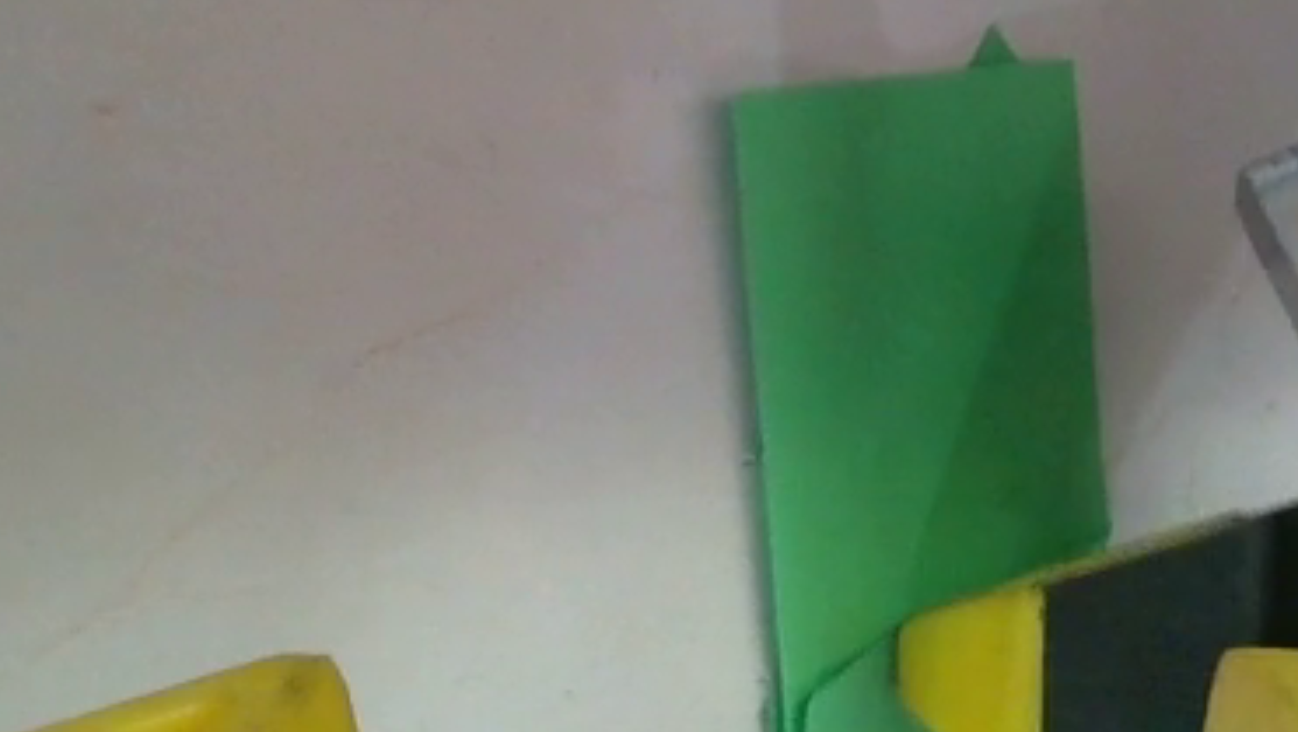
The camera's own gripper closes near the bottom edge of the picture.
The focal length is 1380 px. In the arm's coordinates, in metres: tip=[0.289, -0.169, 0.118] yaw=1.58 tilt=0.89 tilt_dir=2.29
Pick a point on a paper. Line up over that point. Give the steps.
Paper: pixel (914, 246)
Going straight down, the gripper lands at: (220, 552)
Offset right in the image: about 0.125 m
Offset up in the image: about 0.040 m
Image right, in the arm's axes = (cos(yaw), sin(yaw)) = (cos(1.58), sin(1.58)) = (-0.009, 1.000)
Image up, in the arm's axes = (-sin(yaw), cos(yaw)) = (-1.000, -0.009)
Move = offset right * image right + offset up * image up = 0.125 * (-0.009, 1.000) + 0.040 * (-1.000, -0.009) = (-0.041, 0.125) m
Goal = tip + move = (0.289, -0.169) + (-0.041, 0.125) = (0.248, -0.044) m
Distance to move = sqrt((-0.041)^2 + 0.125^2) = 0.132 m
Already lined up (within 0.02 m)? 0.132 >= 0.02, so no
